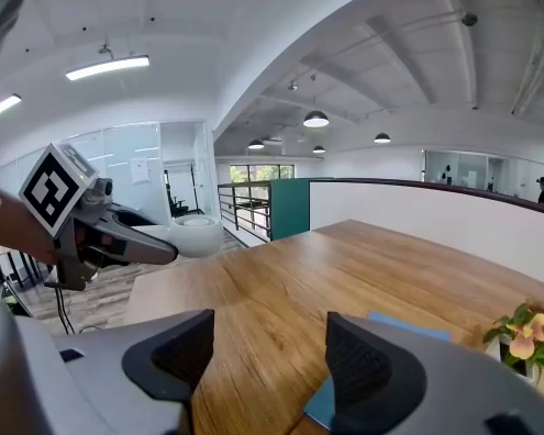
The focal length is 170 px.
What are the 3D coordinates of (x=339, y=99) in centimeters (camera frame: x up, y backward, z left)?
(364.6, -434.1, -201.9)

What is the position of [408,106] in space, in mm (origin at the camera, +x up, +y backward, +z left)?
(3585, -3803, -4213)

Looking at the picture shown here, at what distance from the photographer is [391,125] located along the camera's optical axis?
4.512 m

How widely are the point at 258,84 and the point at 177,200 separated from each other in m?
4.128

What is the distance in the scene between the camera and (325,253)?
1.699ft

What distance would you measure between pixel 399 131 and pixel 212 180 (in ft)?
19.240

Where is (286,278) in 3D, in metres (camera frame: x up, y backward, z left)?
(-0.153, -0.398, -0.036)

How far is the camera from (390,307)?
0.264 metres

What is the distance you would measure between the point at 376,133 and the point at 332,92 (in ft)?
7.525

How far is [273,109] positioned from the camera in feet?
15.611

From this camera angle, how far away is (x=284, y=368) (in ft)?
0.585

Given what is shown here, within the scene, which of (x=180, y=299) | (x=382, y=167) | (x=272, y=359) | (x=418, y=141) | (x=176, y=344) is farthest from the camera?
(x=382, y=167)

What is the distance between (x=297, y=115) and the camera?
526.2 cm

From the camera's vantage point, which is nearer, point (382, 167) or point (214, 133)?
point (214, 133)

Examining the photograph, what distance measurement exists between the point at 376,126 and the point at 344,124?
53.59 inches

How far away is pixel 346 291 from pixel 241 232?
2.734 m

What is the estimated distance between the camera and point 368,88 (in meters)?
3.572

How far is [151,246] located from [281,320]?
0.797 ft

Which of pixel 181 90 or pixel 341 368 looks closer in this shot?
pixel 341 368

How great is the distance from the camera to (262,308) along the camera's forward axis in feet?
0.986

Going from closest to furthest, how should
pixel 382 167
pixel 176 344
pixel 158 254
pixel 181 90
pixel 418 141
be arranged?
pixel 176 344 → pixel 158 254 → pixel 181 90 → pixel 418 141 → pixel 382 167

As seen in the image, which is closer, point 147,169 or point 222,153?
point 147,169

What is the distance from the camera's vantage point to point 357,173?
19.713 feet
